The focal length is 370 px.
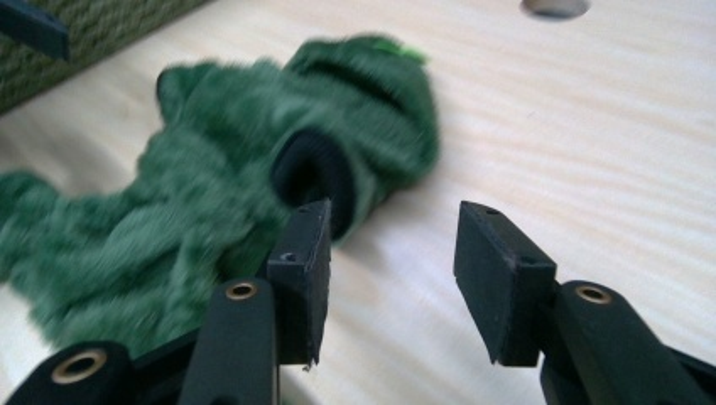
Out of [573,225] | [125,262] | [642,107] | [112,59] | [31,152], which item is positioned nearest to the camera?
[125,262]

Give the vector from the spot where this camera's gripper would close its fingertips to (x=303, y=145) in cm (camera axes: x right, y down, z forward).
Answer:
(-2.9, -2.7, 2.3)

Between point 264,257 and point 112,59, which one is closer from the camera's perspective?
point 264,257

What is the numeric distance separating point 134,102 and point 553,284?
319 mm

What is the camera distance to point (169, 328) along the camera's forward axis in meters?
0.142

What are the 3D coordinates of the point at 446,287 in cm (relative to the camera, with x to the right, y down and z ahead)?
(4.1, 3.9, 16.9)

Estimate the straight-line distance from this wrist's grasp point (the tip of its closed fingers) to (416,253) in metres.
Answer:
0.073

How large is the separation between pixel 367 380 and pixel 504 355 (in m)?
0.090

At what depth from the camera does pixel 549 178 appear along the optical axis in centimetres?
19.5

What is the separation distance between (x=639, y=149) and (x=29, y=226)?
0.321 metres

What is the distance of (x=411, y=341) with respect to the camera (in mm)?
157

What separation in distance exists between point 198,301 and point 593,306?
5.46 inches

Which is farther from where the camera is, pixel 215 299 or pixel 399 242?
pixel 399 242

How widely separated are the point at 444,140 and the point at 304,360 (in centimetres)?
17.3

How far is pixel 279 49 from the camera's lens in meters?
0.303

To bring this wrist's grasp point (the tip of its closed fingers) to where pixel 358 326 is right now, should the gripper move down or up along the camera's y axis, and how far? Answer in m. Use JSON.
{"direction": "down", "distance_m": 0.049}

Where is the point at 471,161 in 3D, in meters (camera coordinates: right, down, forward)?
(0.065, -0.023, 0.209)

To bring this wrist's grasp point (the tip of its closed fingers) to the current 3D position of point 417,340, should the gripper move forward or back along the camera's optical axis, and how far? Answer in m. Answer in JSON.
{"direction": "forward", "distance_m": 0.045}

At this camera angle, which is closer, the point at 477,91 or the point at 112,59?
the point at 477,91

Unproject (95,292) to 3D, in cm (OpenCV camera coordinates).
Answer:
(-11.2, 3.9, 15.6)

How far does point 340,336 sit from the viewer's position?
6.39 inches

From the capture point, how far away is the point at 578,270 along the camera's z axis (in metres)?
0.165

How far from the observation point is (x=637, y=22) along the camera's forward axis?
263mm

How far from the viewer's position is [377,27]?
304 mm

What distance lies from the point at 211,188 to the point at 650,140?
23.2cm

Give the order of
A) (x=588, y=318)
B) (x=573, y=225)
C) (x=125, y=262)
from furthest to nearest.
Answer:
(x=573, y=225), (x=125, y=262), (x=588, y=318)

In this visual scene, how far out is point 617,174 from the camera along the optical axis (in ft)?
0.626
